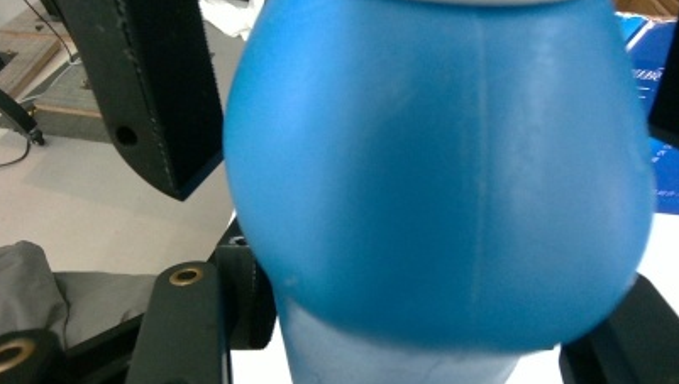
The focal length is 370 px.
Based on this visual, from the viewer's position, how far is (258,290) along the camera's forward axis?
0.265 feet

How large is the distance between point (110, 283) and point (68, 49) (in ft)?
5.512

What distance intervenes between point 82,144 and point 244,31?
2.717 feet

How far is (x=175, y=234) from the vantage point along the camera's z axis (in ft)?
3.491

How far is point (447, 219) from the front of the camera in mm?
49

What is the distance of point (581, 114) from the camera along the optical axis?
0.049 m

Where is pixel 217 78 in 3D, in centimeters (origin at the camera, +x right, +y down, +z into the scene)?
(-49.3, -45.9, 148.7)

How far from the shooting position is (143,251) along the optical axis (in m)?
1.033

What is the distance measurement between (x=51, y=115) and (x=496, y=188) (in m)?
1.723

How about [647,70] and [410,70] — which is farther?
[647,70]

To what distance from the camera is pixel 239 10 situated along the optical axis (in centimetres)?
168.7

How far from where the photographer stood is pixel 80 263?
101.3cm

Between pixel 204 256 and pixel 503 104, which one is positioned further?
pixel 204 256

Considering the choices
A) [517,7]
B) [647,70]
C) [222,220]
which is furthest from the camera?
[222,220]

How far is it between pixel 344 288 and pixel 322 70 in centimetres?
3.1

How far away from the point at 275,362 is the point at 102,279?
24.6cm

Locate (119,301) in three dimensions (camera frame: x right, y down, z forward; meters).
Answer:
(-0.201, 0.101, 0.337)

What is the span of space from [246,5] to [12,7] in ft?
3.600

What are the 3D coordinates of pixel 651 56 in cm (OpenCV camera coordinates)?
(17.8, -7.7, 20.6)

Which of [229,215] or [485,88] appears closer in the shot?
[485,88]

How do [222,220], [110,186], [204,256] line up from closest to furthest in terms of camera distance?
[204,256], [222,220], [110,186]

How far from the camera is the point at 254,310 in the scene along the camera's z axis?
80 millimetres

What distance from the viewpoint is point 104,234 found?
1067 mm
